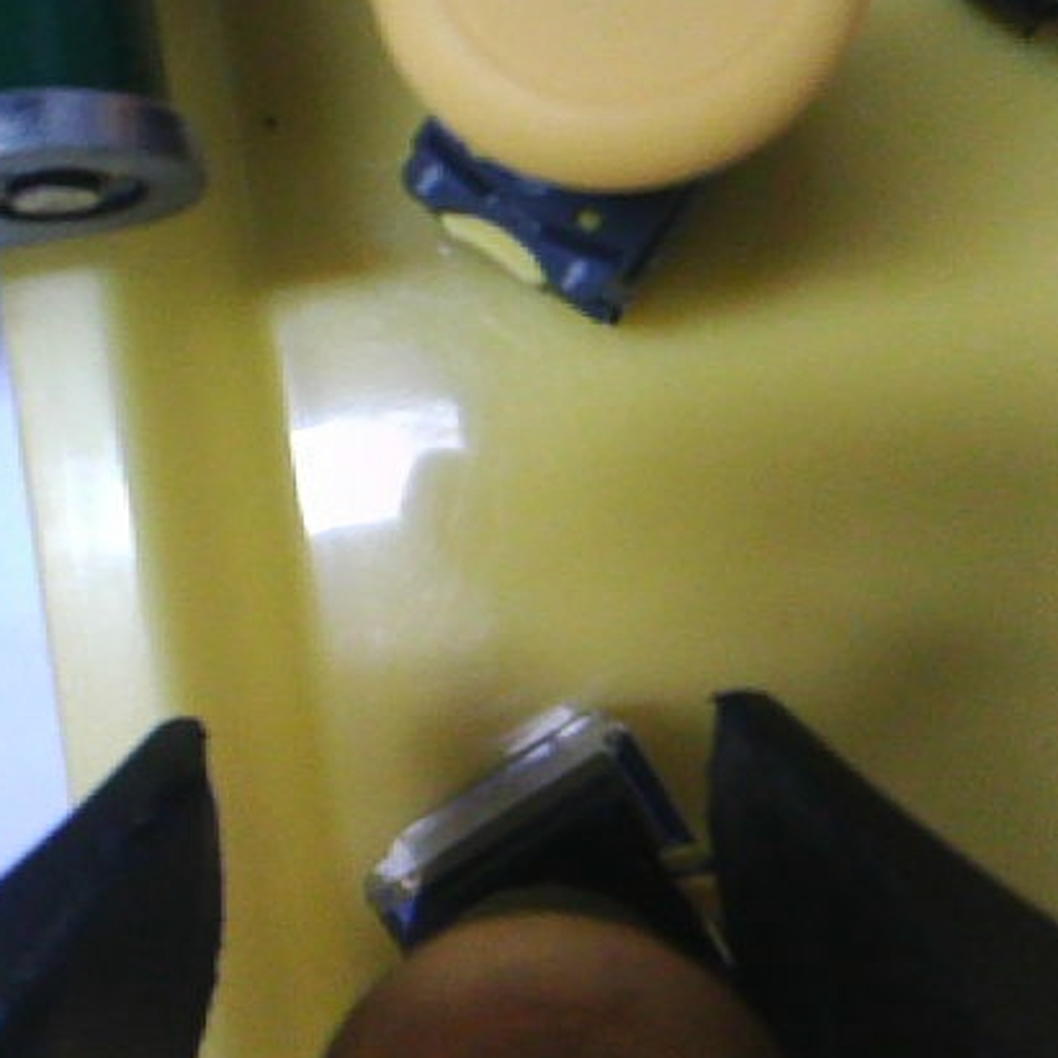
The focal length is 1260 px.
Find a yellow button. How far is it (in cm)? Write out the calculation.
Position in the image: (616, 32)
Edges: (382, 30), (850, 30)
Span in the image = 850 - 382 = 468 px
Actual span ≈ 3.5 cm
Distance = focal length × actual span / span in the image = 1260 × 3.5 / 468 = 9.4 cm
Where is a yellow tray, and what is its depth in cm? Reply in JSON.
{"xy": [912, 462], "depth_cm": 16.7}
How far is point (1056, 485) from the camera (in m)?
0.166
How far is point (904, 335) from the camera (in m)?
0.168
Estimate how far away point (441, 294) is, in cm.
17.3
